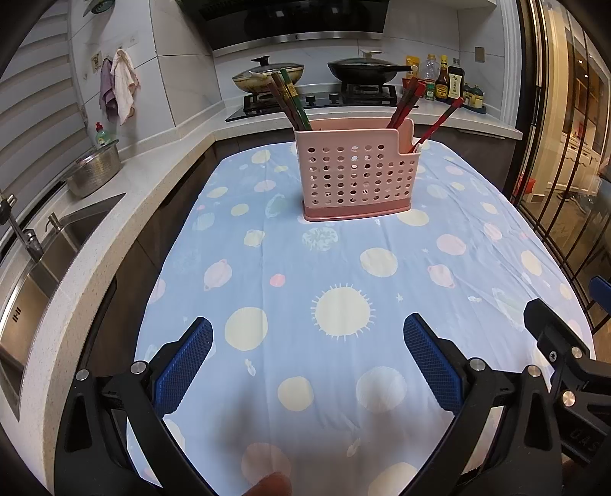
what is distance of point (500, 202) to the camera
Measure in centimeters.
36.9 cm

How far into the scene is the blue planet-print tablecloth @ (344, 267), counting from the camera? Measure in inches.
11.6 in

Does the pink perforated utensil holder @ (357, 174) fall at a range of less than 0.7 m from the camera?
Yep

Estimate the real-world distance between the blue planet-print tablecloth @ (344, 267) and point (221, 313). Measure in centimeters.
16.2 cm

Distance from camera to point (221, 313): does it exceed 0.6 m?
Nope

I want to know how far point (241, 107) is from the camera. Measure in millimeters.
958 mm

